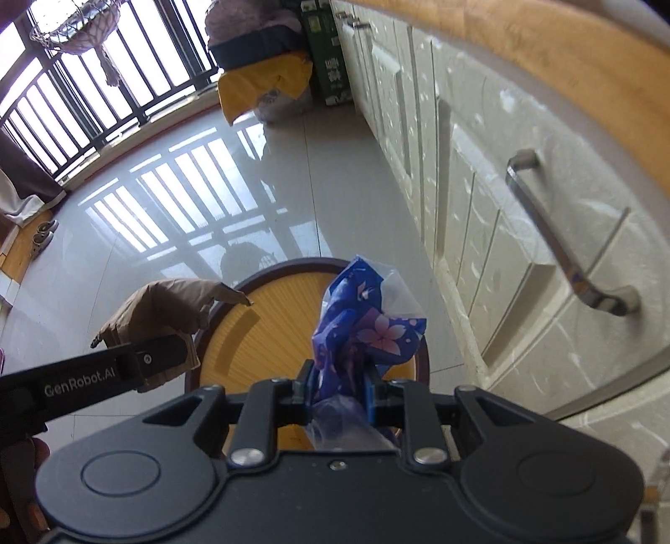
Relative to the camera, the spot at pixel x=410, y=425 sits at a depth of 68 mm.
For the spot at pixel x=597, y=205 versus the spot at pixel x=96, y=144, the deeper object is the spot at pixel x=96, y=144.
Of the spot at pixel x=181, y=65 and the spot at pixel x=338, y=215, the one nearer the lens is the spot at pixel x=338, y=215.
The direct distance between the spot at pixel x=181, y=65 and the spot at pixel x=158, y=207 works out to 963 mm.
Looking through the camera, the spot at pixel x=158, y=207 is about 965 mm away.
